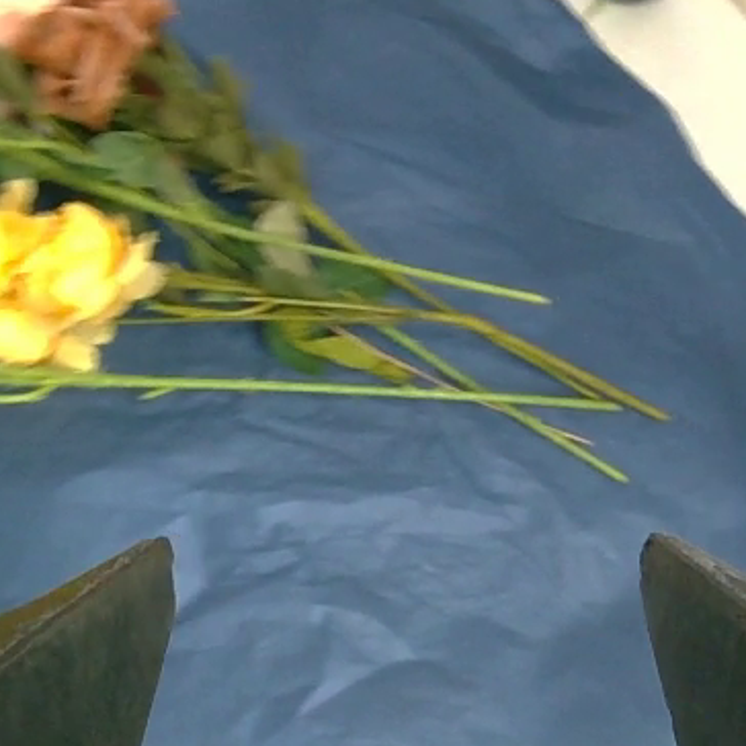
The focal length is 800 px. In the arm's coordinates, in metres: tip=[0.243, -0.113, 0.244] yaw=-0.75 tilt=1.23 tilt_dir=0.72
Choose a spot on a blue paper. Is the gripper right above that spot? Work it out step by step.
Blue paper: at (412, 744)
Where the gripper would land: (276, 664)
Offset right in the image ≈ 0.063 m
Offset up in the image ≈ -0.034 m
Image right, in the arm's axes = (cos(yaw), sin(yaw)) = (cos(-0.75), sin(-0.75)) = (0.732, -0.682)
Image up, in the arm's axes = (-sin(yaw), cos(yaw)) = (0.682, 0.732)
Move = offset right × image right + offset up × image up = 0.063 × (0.732, -0.682) + (-0.034) × (0.682, 0.732) = (0.023, -0.068) m
New position = tip + move = (0.243, -0.113) + (0.023, -0.068) = (0.266, -0.181) m
Distance to move = √(0.023² + (-0.068)²) = 0.072 m
Lined up (within 0.02 m)? 0.072 ≥ 0.02, so no
